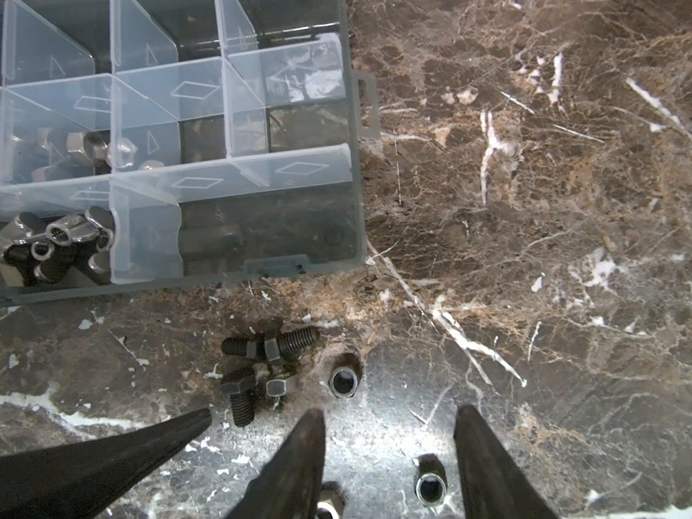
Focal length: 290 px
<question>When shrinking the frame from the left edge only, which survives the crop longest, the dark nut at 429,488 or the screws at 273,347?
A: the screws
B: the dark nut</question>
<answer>B</answer>
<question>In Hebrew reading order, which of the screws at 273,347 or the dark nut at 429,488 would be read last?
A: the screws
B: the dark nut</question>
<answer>A</answer>
